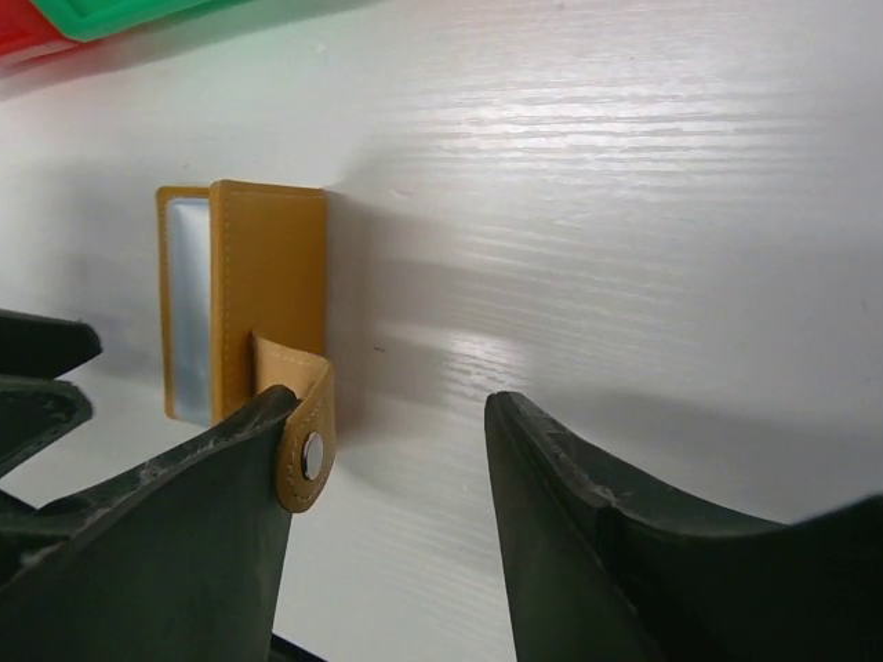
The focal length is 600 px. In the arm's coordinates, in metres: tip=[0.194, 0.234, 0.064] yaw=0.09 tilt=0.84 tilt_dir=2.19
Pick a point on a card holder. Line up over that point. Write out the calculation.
Card holder: pixel (242, 231)
Spot straight below the gripper: (482, 356)
Offset right in the image ≈ -0.059 m
Offset up in the image ≈ 0.041 m
Image right, in the arm's axes = (cos(yaw), sin(yaw)) = (cos(0.09), sin(0.09)) = (0.996, 0.090)
Image up, in the arm's axes = (-sin(yaw), cos(yaw)) = (-0.090, 0.996)
Move = offset right · image right + offset up · image up = -0.059 · (0.996, 0.090) + 0.041 · (-0.090, 0.996) = (-0.062, 0.036) m
New position = tip + move = (0.194, 0.234) + (-0.062, 0.036) = (0.132, 0.270) m
Distance to move = √((-0.062)² + 0.036²) = 0.072 m
Lined up already (within 0.02 m)? 0.072 ≥ 0.02, so no
